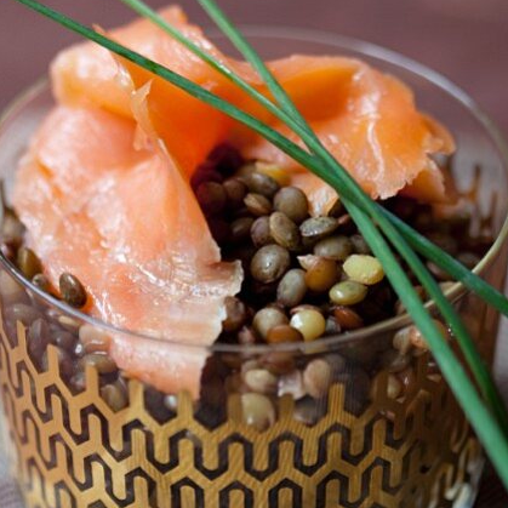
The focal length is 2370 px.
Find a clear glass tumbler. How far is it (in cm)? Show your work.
Position in the image: (222, 461)
Endpoints: (13, 473), (490, 357)
Apparent span = sqrt((490 - 13)^2 + (473 - 357)^2) = 491 px
Real span: about 7.5 cm
Distance from the camera = focal length * real span / apparent span = 2370 * 7.5 / 491 = 36.2 cm
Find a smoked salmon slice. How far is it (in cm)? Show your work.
Position in the image: (148, 169)
Endpoints: (36, 249), (409, 89)
Apparent span = sqrt((409 - 36)^2 + (249 - 89)^2) = 406 px
Real span: about 6.3 cm
Distance from the camera = focal length * real span / apparent span = 2370 * 6.3 / 406 = 36.8 cm
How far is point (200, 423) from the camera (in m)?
0.348
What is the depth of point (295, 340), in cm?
35.1
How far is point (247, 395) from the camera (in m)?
0.345
